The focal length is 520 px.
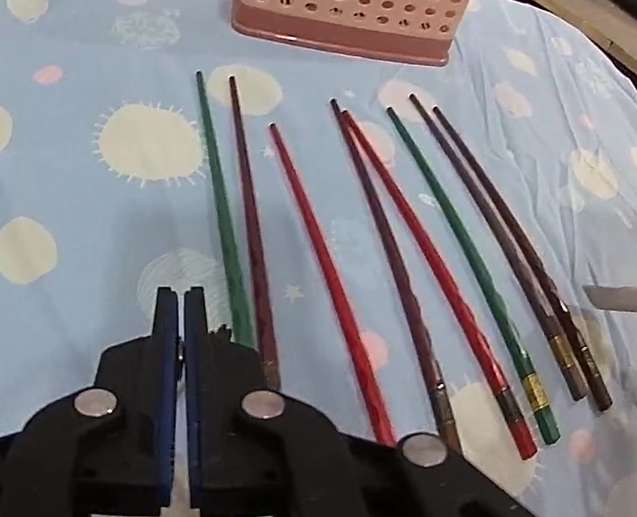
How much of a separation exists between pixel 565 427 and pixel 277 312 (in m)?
0.17

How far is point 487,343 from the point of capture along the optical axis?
0.864 feet

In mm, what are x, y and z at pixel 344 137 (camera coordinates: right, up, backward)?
(18, 76, -327)

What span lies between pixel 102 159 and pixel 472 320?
219 mm

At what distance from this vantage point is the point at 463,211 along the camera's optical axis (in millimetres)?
320

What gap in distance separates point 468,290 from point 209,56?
23.4 centimetres

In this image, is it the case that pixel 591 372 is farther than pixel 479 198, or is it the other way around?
pixel 479 198

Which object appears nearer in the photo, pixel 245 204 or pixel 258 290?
pixel 258 290

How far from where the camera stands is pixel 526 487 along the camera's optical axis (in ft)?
0.74

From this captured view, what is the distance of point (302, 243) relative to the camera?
272 millimetres

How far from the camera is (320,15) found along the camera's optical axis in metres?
0.36

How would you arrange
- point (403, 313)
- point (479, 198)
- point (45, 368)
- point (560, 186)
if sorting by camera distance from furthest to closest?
point (560, 186), point (479, 198), point (403, 313), point (45, 368)

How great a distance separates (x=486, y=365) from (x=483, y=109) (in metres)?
0.22

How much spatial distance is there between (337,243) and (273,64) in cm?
15.7

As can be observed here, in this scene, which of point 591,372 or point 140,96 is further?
point 140,96

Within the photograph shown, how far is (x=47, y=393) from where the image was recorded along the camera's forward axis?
18.7 centimetres

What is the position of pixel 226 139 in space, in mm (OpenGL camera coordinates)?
(-54, 71, -299)

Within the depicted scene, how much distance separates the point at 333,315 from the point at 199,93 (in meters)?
0.17

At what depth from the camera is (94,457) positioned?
0.233 feet

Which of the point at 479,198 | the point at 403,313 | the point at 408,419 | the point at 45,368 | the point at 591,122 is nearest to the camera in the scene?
the point at 45,368

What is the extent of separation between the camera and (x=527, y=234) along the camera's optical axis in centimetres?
32.5

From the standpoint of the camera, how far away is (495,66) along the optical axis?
0.43 meters

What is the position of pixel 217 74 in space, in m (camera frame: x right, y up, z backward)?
(-0.066, 0.125, -0.332)
